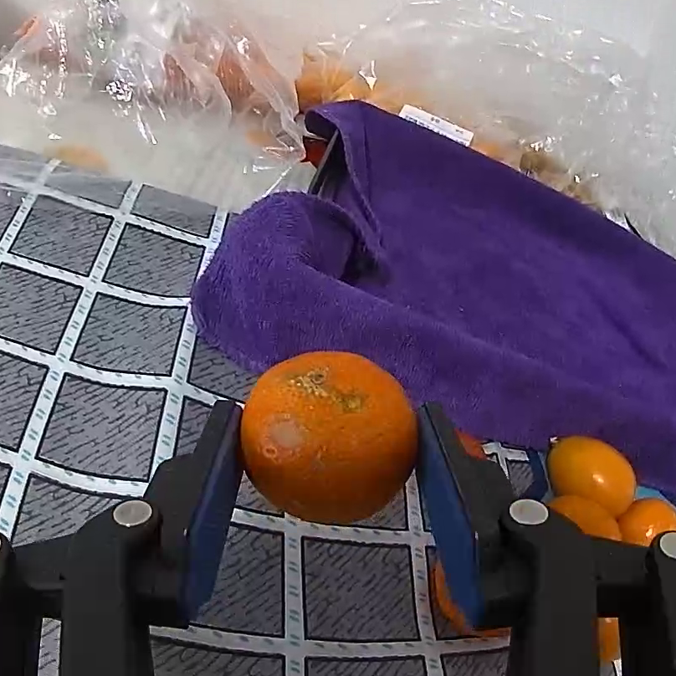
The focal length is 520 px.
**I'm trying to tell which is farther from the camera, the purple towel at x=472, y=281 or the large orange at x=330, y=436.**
The purple towel

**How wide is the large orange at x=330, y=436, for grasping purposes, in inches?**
1.5 inches

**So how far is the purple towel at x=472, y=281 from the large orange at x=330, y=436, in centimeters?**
18.9 centimeters

